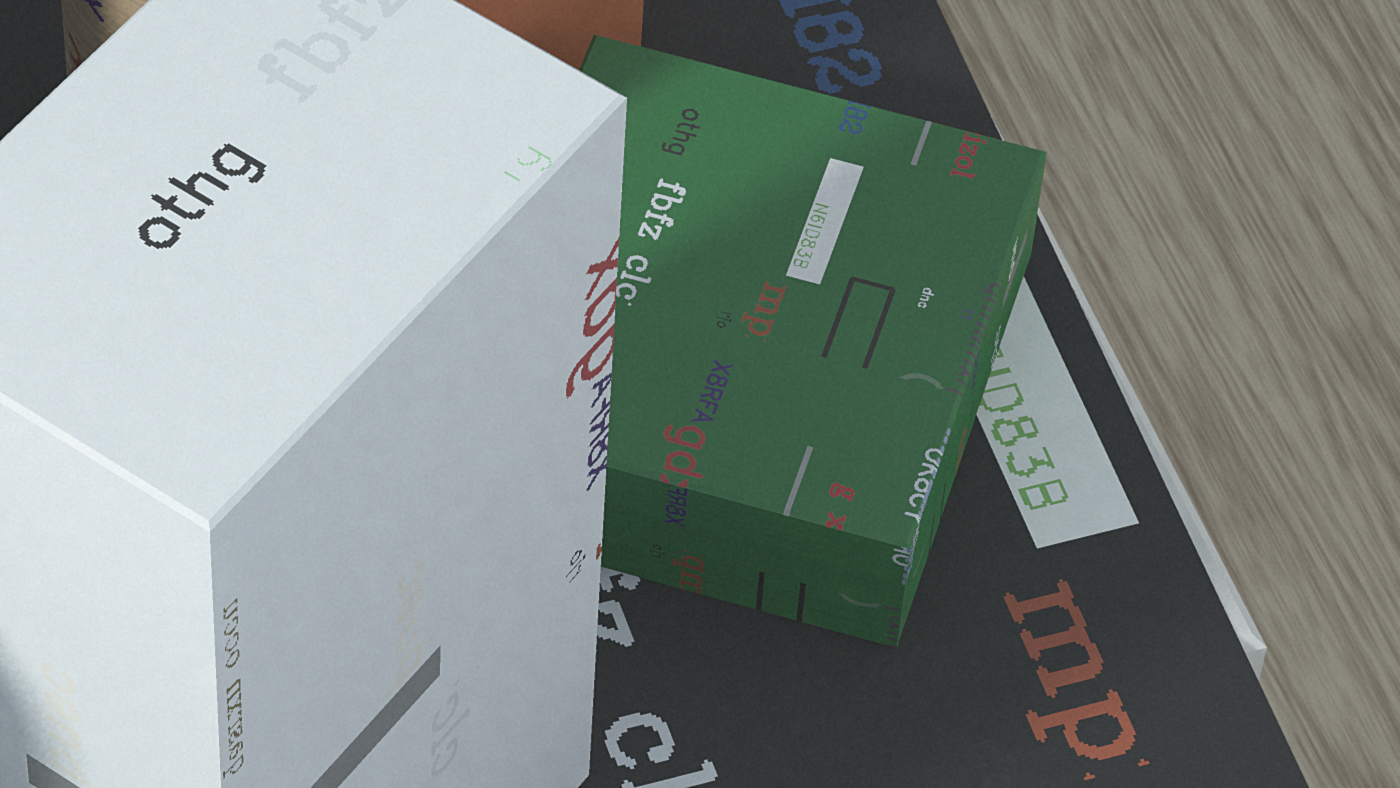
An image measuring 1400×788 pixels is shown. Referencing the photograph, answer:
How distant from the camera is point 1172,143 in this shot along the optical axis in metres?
2.002

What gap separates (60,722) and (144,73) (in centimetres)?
8.9

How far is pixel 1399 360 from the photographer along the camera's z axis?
1.944 m

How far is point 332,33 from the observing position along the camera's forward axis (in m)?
0.694

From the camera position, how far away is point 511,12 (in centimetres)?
87.7

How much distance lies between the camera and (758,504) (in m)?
0.818

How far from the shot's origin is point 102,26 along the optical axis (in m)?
0.797

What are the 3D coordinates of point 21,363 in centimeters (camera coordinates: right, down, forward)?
(-8.5, -0.4, 65.8)

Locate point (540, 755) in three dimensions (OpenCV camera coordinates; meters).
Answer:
(-0.024, 0.054, 0.794)

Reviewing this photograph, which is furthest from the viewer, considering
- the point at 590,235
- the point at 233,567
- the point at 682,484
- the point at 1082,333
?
the point at 1082,333

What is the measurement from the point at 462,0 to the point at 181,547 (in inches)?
9.10

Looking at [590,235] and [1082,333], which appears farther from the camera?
[1082,333]

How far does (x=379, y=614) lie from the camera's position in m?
0.708

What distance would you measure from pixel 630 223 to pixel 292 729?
0.560 feet

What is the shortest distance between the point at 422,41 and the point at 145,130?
0.039m

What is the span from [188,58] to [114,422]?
60 mm

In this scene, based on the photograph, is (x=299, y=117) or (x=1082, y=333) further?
(x=1082, y=333)

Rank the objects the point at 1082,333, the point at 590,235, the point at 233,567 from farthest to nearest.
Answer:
the point at 1082,333
the point at 590,235
the point at 233,567

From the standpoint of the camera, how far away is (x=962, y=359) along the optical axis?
83.6cm

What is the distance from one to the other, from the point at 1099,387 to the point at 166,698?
23.5 cm

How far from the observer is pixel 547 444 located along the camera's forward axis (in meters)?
0.730

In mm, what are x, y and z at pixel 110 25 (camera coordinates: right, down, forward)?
(-89, -56, 795)
